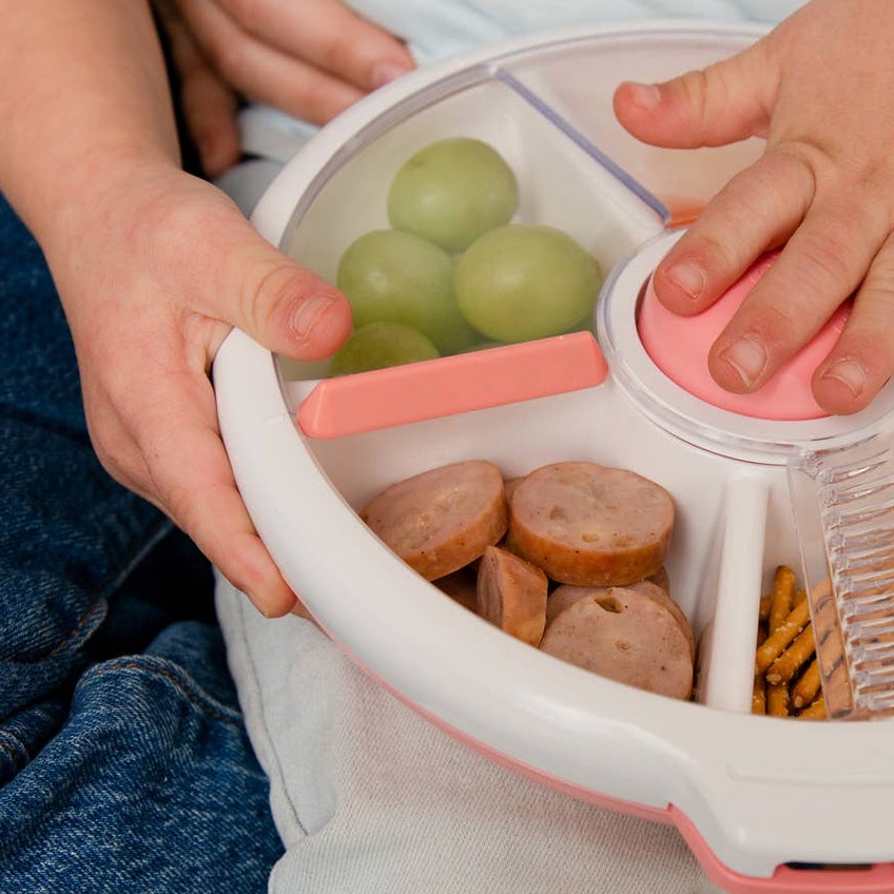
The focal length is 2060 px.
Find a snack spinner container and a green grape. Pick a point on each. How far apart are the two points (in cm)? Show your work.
Snack spinner container: at (739, 496), depth ≈ 41.4 cm
Green grape: at (525, 284), depth ≈ 43.9 cm
Offset in the image plane ≈ 6.2 cm
Depth offset = 43.9 - 41.4 = 2.5 cm
Total distance = sqrt(offset in the image plane^2 + depth offset^2) = sqrt(6.2^2 + 2.5^2) = 6.7 cm
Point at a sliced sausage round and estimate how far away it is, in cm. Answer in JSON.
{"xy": [590, 523], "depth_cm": 40.5}
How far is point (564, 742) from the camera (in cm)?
35.6
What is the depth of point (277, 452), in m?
0.39
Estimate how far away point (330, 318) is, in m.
0.39
